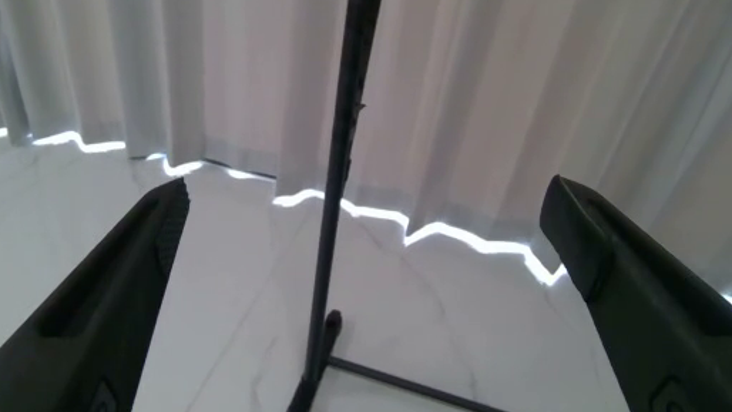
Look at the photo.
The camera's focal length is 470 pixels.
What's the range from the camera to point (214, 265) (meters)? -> 1.130 meters or so.
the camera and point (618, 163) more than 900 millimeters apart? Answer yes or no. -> Yes
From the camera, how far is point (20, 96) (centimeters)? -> Looks like 138.8 centimeters.
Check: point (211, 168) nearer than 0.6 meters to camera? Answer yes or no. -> No
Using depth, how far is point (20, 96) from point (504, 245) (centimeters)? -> Roughly 156.1 centimeters.
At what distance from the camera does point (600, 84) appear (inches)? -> The depth is 43.8 inches.
